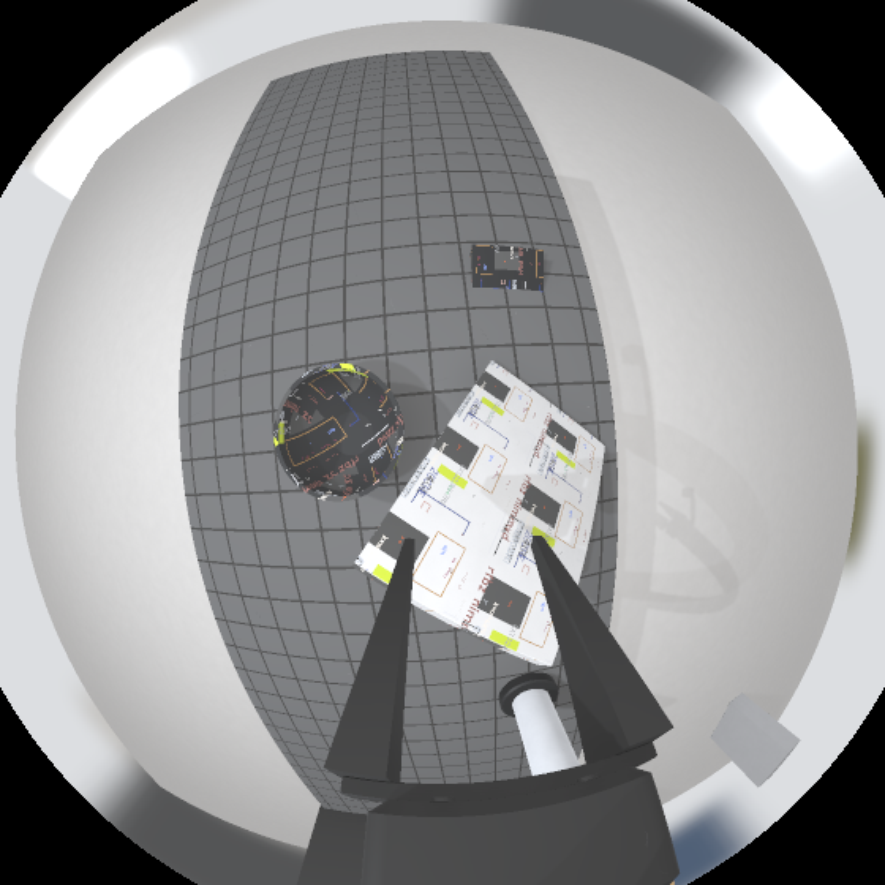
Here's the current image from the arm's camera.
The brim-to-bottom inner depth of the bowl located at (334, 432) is 63 millimetres.
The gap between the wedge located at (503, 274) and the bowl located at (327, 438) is 170 millimetres.
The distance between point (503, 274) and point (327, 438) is 290 millimetres.
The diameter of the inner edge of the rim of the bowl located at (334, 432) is 123 millimetres.
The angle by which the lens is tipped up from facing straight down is 1°.
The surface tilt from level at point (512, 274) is 23°.
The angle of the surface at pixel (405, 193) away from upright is 90°.
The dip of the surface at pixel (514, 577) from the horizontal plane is 37°.
